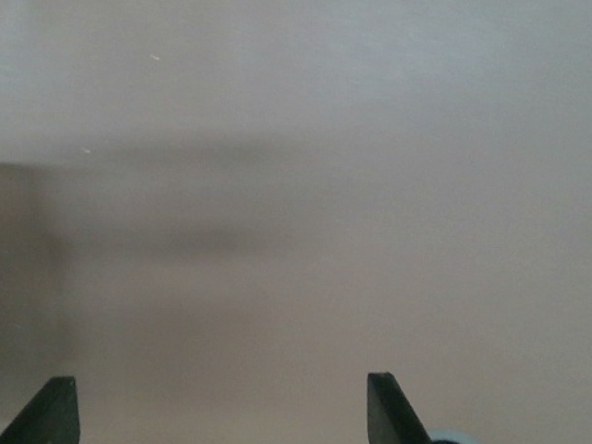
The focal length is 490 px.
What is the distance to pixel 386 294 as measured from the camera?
588mm

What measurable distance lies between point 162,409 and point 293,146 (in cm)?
38.7

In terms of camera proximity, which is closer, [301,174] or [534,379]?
[301,174]

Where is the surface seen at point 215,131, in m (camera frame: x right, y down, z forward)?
(-0.090, -0.102, 0.545)

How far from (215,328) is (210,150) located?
222 mm

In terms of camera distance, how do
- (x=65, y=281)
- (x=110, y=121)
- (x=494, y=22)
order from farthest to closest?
(x=65, y=281), (x=110, y=121), (x=494, y=22)

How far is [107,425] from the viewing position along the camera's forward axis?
0.658 m

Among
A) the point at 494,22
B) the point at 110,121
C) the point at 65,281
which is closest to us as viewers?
the point at 494,22

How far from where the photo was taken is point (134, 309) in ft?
1.998

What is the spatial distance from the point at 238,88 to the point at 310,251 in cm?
20.2

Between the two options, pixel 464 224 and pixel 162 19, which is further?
pixel 464 224

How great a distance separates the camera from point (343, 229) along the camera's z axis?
0.569 meters

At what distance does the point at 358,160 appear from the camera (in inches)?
21.53

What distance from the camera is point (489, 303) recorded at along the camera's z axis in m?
0.585

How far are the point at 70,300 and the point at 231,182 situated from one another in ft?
0.863

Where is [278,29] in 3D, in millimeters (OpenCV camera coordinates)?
(-19, -204, 514)

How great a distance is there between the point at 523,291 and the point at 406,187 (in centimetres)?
18.0

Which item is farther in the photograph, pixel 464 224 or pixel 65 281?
pixel 65 281

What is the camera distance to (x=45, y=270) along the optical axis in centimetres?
60.0

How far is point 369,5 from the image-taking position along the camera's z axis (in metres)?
0.504

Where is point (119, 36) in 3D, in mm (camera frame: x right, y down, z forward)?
(-195, -206, 521)

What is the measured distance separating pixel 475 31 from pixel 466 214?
0.632 ft

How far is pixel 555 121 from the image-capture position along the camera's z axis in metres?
0.528
